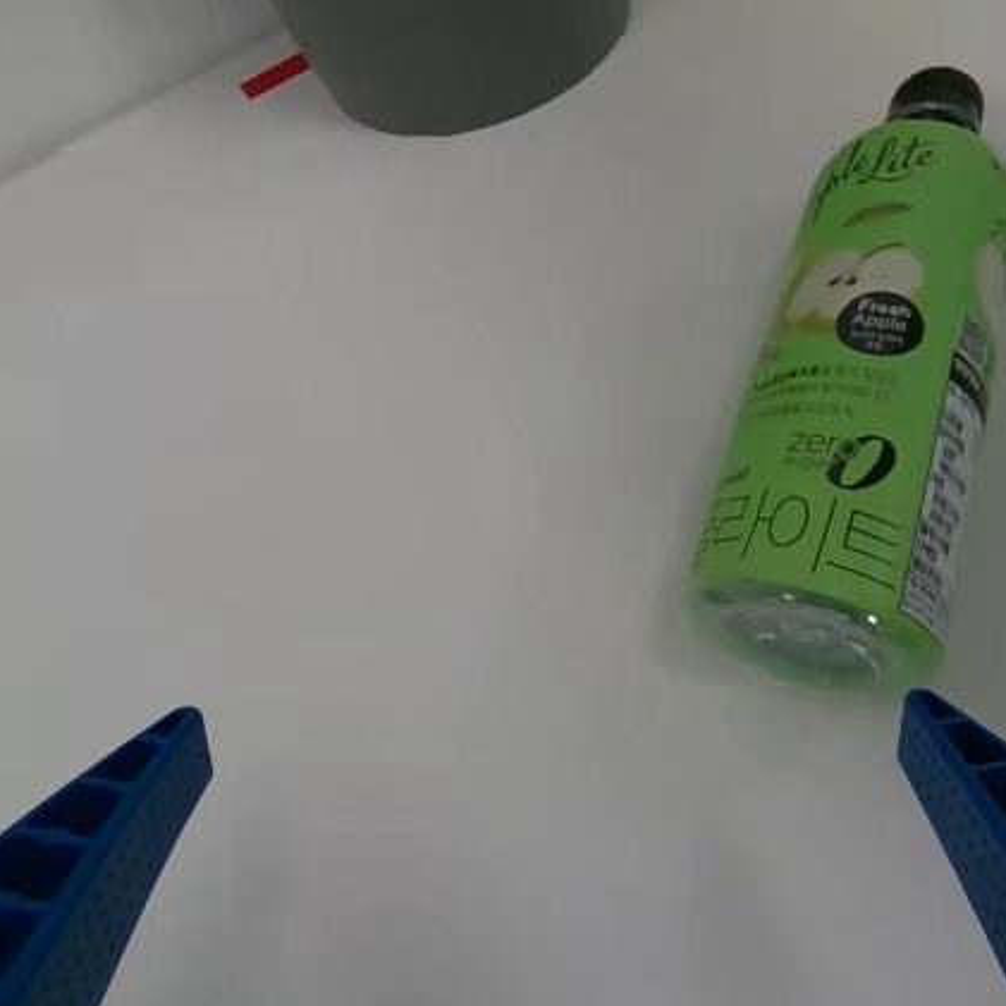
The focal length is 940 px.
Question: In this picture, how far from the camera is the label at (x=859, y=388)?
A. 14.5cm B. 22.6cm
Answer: B

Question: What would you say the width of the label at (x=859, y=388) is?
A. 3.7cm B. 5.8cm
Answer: B

